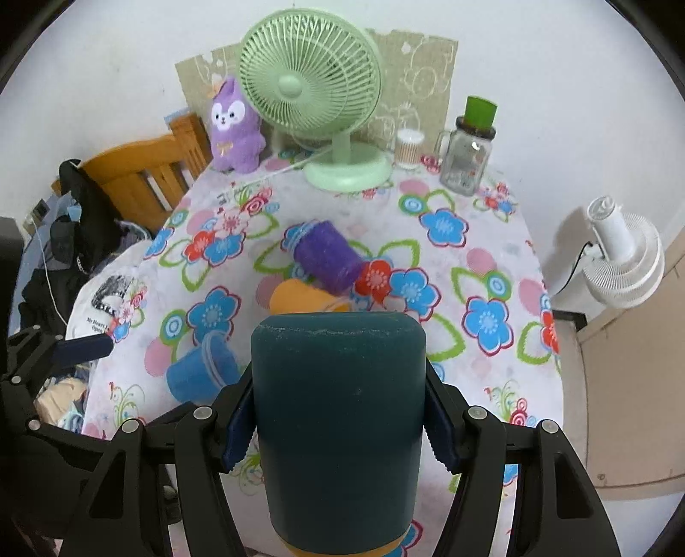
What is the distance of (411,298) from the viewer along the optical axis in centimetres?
33.5

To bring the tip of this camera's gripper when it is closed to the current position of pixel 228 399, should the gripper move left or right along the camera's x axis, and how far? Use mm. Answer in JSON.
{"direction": "left", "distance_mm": 42}

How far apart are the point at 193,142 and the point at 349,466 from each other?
0.697m

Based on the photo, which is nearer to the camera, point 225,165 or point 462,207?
point 462,207

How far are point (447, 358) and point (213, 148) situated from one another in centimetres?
59.5

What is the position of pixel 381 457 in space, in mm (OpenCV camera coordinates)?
(14, 55, 76)

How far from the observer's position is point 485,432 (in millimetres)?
63

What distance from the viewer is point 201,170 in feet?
1.866

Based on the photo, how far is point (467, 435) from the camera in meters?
0.068

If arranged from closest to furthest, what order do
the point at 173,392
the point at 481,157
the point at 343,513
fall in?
the point at 343,513
the point at 173,392
the point at 481,157

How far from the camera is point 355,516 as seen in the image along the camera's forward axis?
7.2 centimetres

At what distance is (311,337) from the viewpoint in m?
0.081

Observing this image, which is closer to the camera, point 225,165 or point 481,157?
point 481,157

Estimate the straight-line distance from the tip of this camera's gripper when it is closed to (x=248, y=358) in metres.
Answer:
0.212

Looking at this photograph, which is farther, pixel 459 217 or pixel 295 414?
pixel 459 217

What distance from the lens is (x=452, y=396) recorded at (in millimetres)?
84

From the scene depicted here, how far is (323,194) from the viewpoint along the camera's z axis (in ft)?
1.479

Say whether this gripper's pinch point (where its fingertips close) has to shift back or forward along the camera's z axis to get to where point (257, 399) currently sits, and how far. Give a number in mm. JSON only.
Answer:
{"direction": "back", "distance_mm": 44}

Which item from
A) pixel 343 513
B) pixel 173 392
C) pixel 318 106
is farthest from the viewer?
pixel 318 106

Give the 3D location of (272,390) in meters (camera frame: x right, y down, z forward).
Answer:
(-0.022, 0.032, 0.081)

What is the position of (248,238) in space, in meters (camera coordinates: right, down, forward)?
(-0.150, -0.089, 0.405)

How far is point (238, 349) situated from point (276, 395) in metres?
0.256

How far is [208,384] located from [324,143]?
1.674 ft

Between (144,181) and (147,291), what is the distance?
0.549m

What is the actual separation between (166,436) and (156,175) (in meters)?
0.832

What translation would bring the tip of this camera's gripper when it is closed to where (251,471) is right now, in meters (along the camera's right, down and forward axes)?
(-0.100, 0.161, 0.104)

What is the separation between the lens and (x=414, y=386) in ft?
0.270
